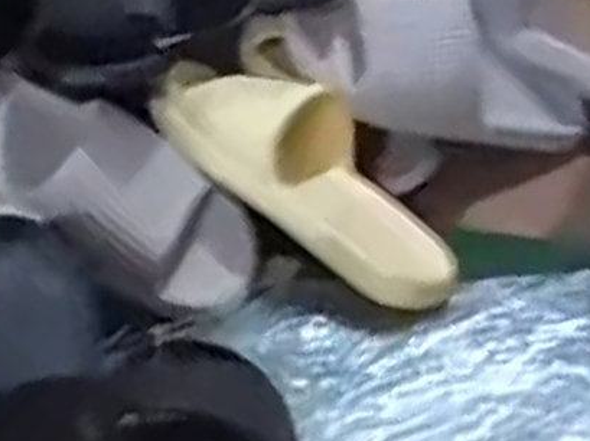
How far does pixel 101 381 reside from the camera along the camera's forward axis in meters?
0.54

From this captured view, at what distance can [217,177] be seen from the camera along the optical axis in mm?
769

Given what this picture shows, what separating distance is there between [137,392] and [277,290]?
21.3 cm

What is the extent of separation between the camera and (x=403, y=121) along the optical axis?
34.13 inches

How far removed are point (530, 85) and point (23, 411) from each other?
544 mm

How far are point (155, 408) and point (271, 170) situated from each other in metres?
0.24

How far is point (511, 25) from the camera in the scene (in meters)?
0.93

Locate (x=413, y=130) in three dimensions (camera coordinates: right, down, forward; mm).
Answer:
(89, -69, 871)

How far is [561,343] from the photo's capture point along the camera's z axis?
69.5cm

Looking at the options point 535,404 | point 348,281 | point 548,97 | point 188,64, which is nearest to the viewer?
point 535,404

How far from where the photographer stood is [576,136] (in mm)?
926

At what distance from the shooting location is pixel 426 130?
875mm

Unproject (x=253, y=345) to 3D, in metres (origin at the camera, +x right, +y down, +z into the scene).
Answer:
(-0.026, 0.078, 0.715)

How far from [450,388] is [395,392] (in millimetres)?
32

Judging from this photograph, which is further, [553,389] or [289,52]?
[289,52]

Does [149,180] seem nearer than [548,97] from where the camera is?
Yes

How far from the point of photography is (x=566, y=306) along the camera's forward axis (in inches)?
28.45

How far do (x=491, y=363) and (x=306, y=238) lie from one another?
13.9 centimetres

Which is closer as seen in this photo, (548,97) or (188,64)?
(188,64)

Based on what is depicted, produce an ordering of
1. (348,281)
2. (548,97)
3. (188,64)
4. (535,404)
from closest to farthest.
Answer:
(535,404) → (348,281) → (188,64) → (548,97)

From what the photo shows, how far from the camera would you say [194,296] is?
74.8cm

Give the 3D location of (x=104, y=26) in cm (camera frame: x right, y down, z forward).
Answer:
(-12.4, -12.6, 73.4)

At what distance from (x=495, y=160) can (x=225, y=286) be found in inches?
10.01
